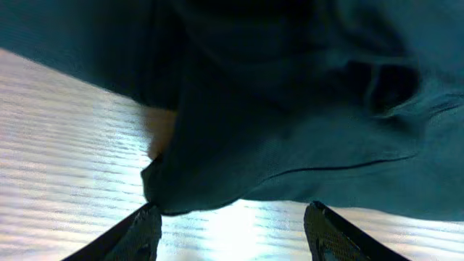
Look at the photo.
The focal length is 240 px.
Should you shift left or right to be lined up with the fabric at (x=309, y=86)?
Right, no doubt.
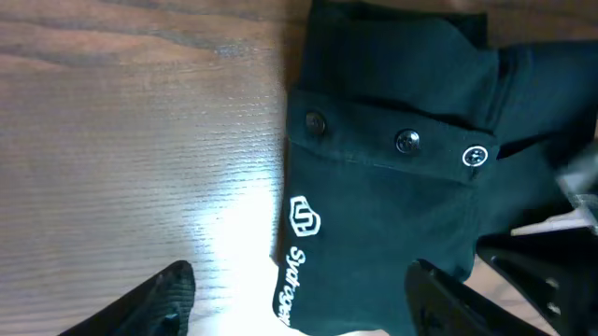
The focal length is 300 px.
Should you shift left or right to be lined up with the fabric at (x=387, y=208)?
Right, no doubt.
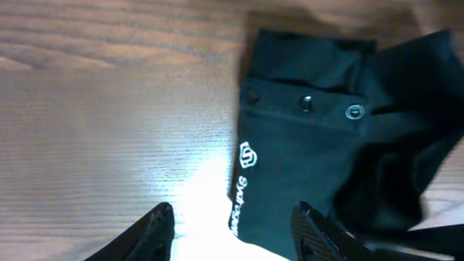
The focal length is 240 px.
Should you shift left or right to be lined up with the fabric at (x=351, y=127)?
Right, no doubt.
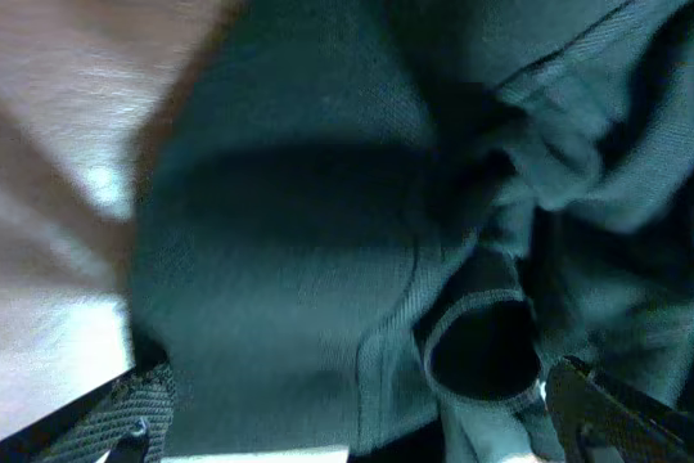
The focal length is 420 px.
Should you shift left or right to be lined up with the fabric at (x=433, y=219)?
Right, no doubt.
